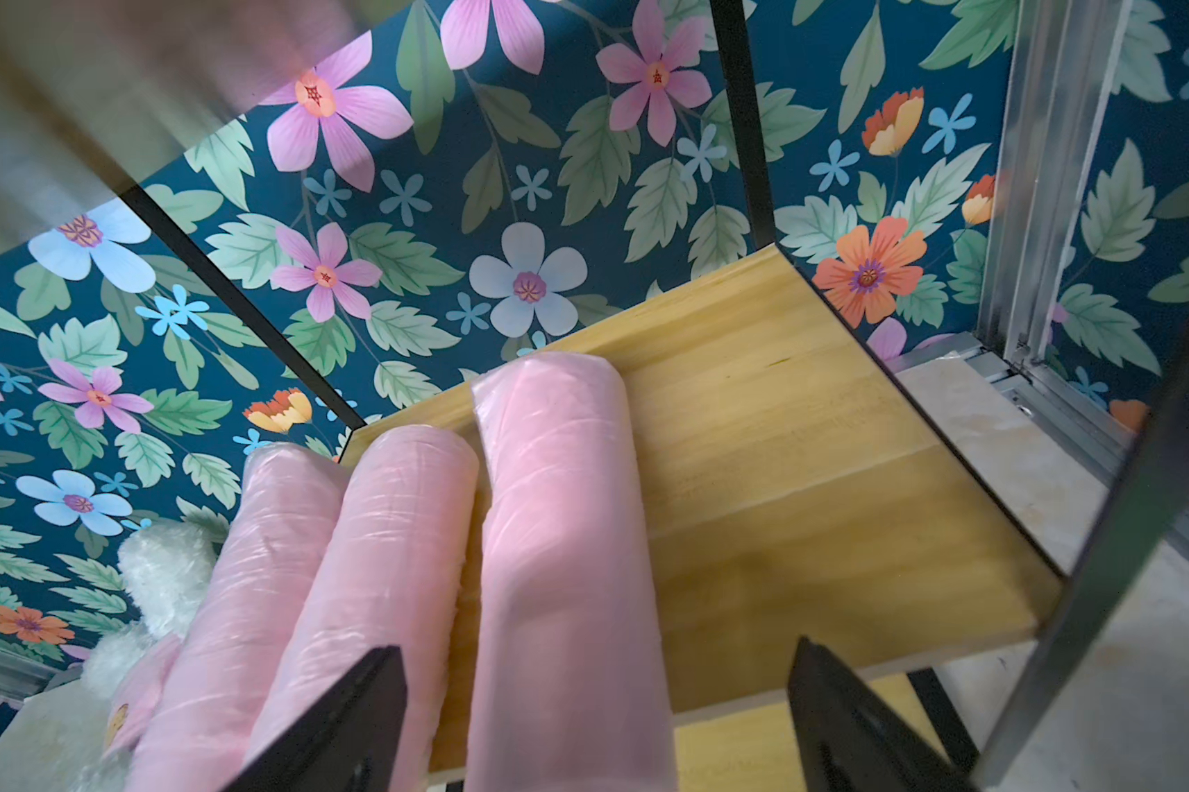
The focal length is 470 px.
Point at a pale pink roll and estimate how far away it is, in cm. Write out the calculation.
Location: (389, 576)
Edge pixels: (303, 609), (449, 637)
Apparent size = √((449 − 303)² + (637 − 609)²) = 149 px
Real size ≈ 4.6 cm
Depth = focal length × real size / apparent size = 470 × 4.6 / 149 = 14.5 cm
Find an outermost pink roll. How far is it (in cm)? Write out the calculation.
Location: (573, 487)
Edge pixels: (482, 592), (654, 592)
Apparent size = 654 − 482 = 172 px
Real size ≈ 5.0 cm
Depth = focal length × real size / apparent size = 470 × 5.0 / 172 = 13.7 cm
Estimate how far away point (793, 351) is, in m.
0.200
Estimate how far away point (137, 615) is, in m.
0.573
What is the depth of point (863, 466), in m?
0.154
